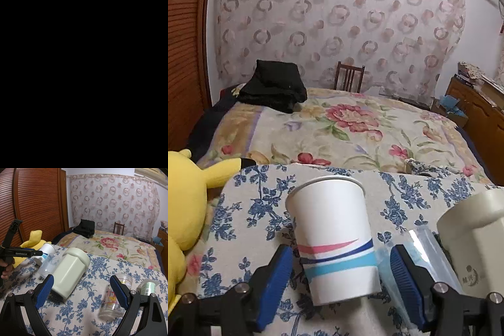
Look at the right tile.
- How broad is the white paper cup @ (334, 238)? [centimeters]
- Close to 5 cm.
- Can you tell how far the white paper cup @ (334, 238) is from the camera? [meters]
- 0.12 m or so.
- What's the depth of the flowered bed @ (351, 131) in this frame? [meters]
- Maybe 0.83 m.
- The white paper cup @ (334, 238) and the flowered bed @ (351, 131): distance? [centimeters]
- The distance is about 77 cm.
